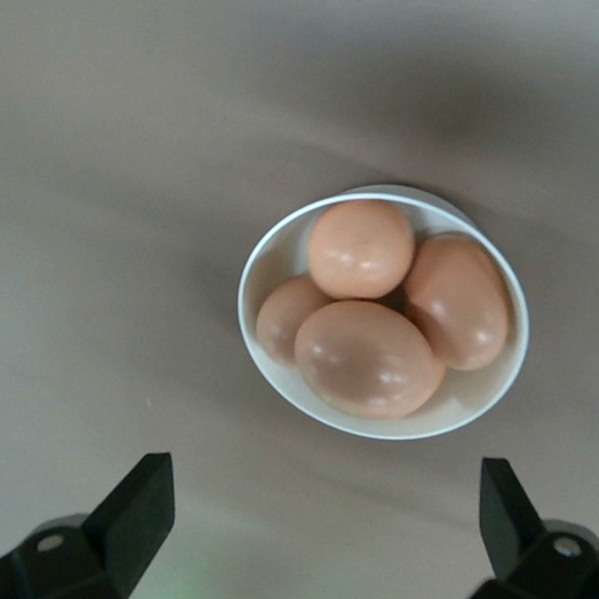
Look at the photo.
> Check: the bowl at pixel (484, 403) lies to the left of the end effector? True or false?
False
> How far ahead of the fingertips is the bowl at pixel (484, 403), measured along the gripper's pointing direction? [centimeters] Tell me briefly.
Something like 5.9 cm.
